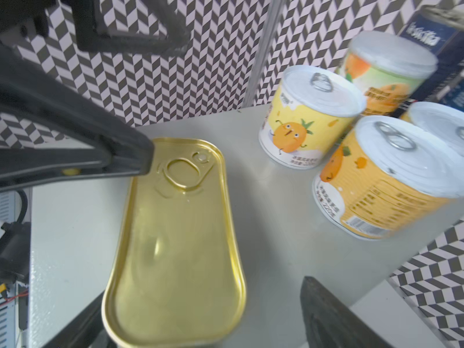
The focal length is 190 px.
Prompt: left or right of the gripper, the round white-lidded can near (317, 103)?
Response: right

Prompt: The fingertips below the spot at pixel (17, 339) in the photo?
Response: no

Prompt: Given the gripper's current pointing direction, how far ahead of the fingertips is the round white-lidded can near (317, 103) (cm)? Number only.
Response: 11.4

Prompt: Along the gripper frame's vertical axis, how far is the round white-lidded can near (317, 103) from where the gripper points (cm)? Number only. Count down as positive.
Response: -7.2

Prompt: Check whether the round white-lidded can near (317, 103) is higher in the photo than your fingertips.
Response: yes

